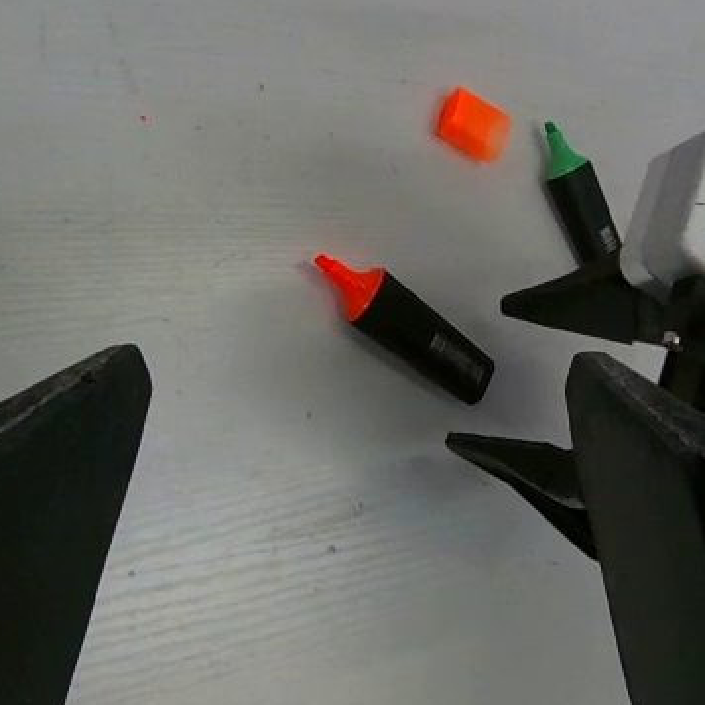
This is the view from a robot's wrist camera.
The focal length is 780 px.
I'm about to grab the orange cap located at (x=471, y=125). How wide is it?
In reality, the orange cap located at (x=471, y=125) is 3.5 cm wide.
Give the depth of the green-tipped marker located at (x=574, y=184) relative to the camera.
The green-tipped marker located at (x=574, y=184) appears at a camera distance of 38.9 cm.
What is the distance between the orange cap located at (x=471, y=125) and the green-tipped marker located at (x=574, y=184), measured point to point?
The vector from the orange cap located at (x=471, y=125) to the green-tipped marker located at (x=574, y=184) has a length of 6.5 cm.
